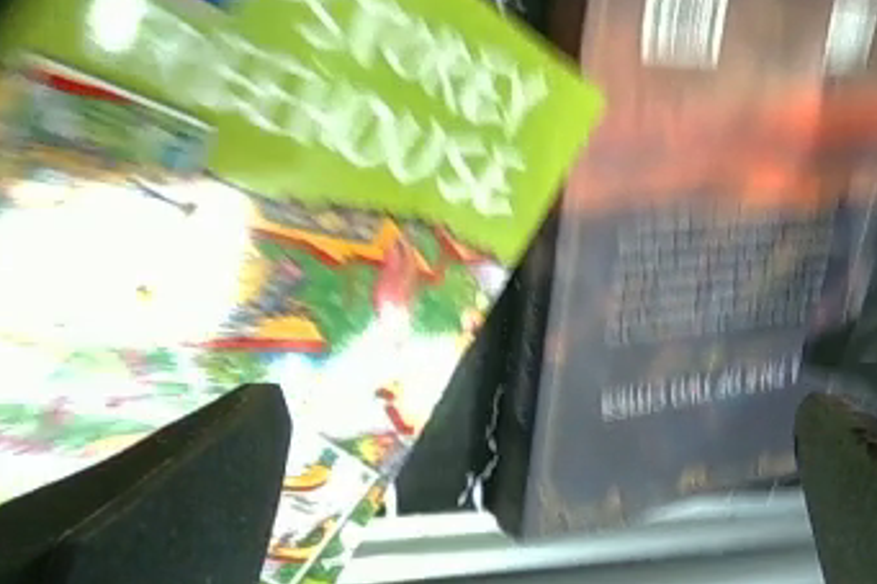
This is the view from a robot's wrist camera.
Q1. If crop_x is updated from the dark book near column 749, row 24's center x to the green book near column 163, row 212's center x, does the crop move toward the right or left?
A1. left

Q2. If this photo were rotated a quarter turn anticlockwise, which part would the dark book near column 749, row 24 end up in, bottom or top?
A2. top

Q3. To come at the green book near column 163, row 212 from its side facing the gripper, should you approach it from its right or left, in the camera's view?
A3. right

